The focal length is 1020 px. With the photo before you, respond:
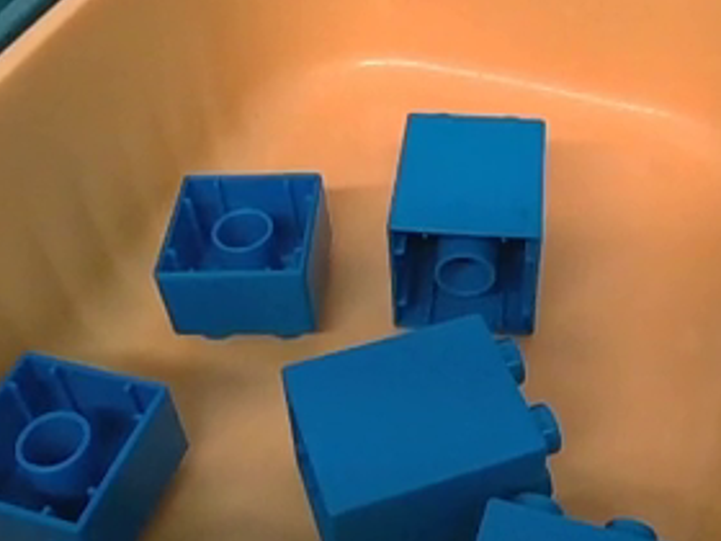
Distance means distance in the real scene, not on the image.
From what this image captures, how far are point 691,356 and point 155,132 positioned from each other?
129 millimetres

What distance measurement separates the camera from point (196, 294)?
0.705ft

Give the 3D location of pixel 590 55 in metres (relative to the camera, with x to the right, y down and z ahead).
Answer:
(0.059, -0.055, 0.256)

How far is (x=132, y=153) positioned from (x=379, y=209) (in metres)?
0.062

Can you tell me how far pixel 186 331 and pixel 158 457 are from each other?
38mm

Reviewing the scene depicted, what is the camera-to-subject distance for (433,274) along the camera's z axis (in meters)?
0.216

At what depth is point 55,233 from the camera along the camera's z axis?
20.7 cm

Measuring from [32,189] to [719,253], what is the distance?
0.503 ft

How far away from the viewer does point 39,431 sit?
0.622 ft

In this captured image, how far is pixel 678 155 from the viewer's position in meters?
0.254

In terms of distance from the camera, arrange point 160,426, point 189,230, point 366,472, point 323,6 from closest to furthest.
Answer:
1. point 366,472
2. point 160,426
3. point 189,230
4. point 323,6

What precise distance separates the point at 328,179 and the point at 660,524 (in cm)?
12.1

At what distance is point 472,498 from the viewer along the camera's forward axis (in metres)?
0.171

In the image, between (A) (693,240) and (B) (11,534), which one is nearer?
(B) (11,534)

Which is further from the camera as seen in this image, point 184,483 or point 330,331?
point 330,331

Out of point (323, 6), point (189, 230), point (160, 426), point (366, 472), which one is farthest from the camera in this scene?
point (323, 6)

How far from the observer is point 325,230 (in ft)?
0.753

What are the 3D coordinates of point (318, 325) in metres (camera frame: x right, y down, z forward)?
(-0.009, 0.012, 0.227)

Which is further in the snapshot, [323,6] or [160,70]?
[323,6]

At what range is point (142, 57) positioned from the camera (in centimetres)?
22.4

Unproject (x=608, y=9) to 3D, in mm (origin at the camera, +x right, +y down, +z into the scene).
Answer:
(62, -65, 246)

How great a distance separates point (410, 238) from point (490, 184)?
0.067 feet

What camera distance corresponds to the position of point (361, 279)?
0.239m
